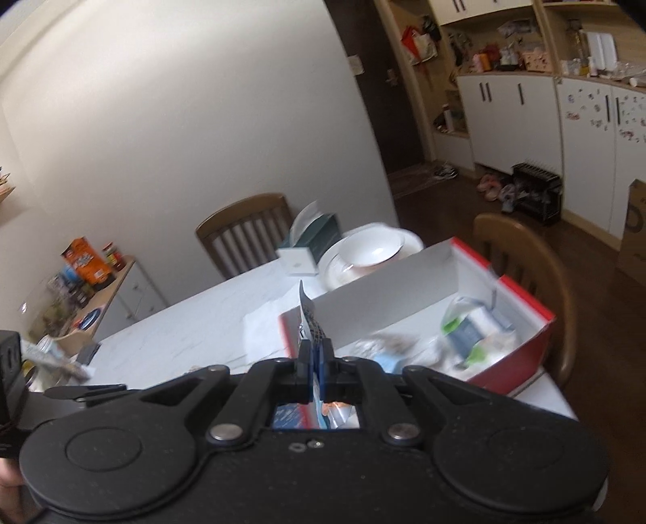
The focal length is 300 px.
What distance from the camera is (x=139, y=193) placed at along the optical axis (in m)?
1.155

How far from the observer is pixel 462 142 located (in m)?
2.319

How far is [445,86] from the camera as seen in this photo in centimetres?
221.5

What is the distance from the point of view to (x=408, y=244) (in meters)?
0.544

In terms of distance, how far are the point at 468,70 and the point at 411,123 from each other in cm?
101.7

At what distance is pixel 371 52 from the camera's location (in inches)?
91.62

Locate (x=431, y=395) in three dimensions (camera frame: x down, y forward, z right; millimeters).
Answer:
(32, 71, 30)

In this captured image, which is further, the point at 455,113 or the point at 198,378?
the point at 455,113

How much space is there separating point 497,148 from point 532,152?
0.382m

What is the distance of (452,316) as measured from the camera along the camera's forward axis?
353 mm

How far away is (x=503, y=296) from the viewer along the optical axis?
321 mm

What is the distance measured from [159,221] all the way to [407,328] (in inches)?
48.26

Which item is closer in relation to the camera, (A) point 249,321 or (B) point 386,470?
(B) point 386,470

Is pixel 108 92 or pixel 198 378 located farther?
pixel 108 92

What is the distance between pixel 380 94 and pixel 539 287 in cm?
282.3

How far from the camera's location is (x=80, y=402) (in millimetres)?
166

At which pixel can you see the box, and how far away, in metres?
(521, 351), 0.240 metres

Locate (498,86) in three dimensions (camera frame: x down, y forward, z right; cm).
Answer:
(-132.9, 151.3, 128.1)

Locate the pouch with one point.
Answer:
(309, 319)
